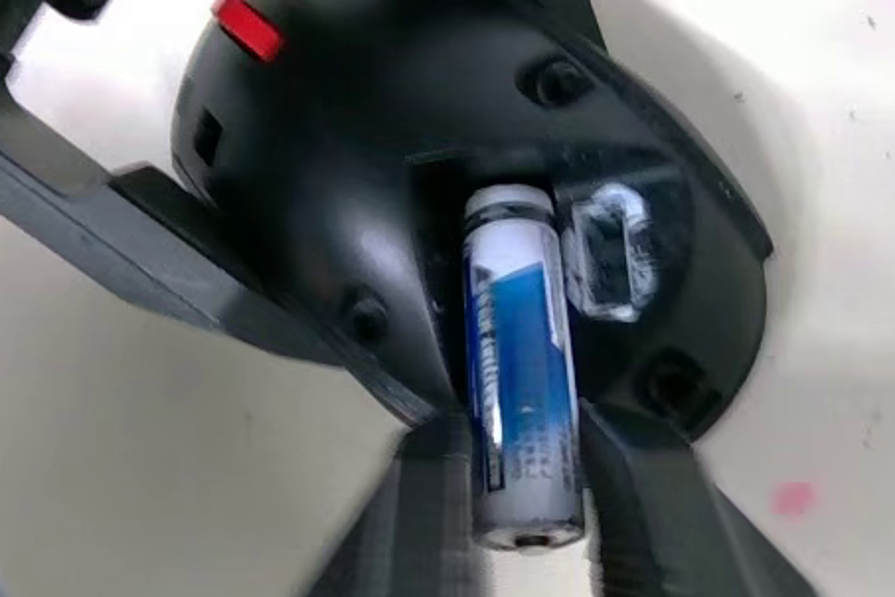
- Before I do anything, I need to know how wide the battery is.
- 14 millimetres
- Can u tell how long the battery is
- 49 millimetres
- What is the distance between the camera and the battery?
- 93 millimetres
